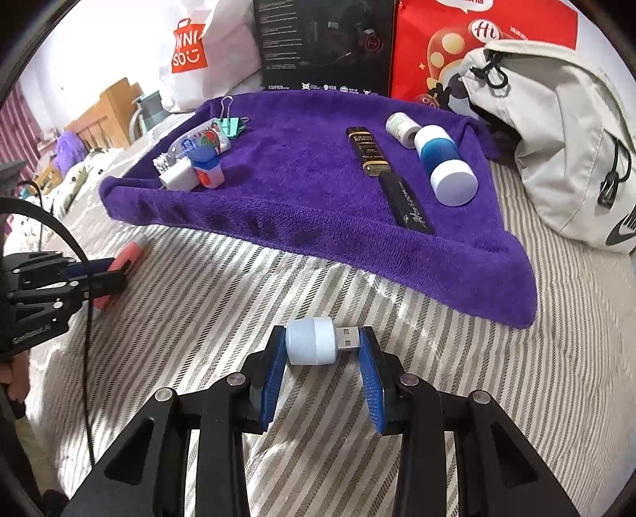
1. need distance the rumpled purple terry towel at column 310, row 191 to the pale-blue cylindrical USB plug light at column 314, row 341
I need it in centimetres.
12.0 centimetres
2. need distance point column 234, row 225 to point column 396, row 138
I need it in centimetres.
17.6 centimetres
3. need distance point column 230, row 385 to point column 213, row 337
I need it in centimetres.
6.5 centimetres
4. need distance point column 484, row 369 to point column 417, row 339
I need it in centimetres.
4.6 centimetres
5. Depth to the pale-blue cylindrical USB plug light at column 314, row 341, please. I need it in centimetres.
10.4 centimetres
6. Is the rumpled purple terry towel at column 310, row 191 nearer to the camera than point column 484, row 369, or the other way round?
point column 484, row 369
